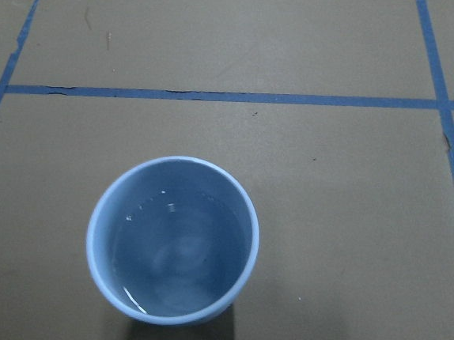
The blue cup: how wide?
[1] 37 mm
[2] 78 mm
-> [2]
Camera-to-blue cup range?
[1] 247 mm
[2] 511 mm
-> [1]
